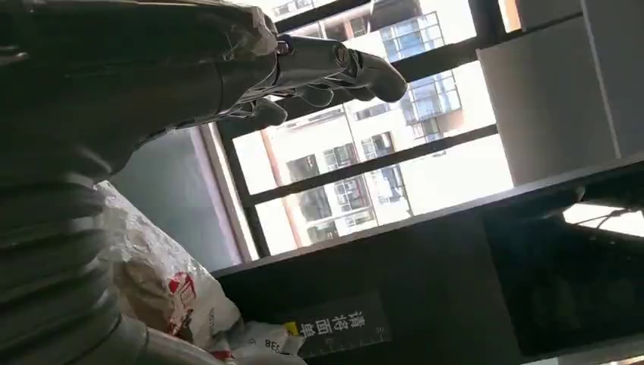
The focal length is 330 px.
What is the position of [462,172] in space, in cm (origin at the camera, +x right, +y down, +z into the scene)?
(96.2, -8.0, 229.4)

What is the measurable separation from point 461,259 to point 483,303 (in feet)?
0.133

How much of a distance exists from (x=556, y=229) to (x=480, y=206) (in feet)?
0.208

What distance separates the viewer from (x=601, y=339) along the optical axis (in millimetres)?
262

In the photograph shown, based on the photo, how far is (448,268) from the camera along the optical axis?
0.273 m

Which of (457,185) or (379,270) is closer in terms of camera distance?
(379,270)

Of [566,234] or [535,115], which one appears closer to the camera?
[566,234]

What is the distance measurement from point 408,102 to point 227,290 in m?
2.284

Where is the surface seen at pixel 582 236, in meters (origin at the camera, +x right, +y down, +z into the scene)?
(0.210, 0.043, 0.262)

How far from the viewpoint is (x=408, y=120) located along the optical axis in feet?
7.764

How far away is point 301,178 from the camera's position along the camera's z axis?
2.449 metres

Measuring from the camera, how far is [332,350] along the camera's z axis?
11.37 inches

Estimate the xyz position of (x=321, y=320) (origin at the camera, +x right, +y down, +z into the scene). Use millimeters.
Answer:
(-4, 122, 290)

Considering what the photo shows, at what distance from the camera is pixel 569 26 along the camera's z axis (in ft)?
6.171

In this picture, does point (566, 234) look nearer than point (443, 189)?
Yes

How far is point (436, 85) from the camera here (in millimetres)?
2333

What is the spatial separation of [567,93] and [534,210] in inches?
83.61

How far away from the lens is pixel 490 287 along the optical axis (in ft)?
0.884

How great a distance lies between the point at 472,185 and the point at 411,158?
1.526 feet

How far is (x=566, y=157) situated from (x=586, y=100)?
346 mm

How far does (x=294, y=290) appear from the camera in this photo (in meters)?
0.293
